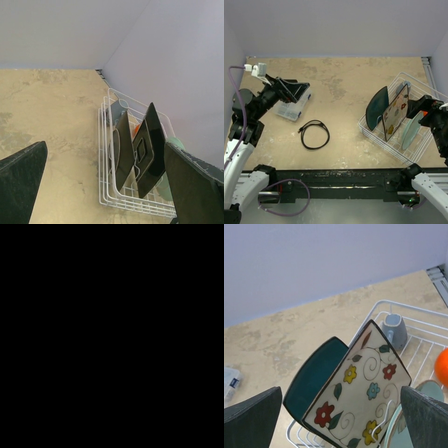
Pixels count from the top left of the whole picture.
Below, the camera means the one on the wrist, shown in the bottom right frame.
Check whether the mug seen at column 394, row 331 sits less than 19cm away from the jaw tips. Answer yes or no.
No.
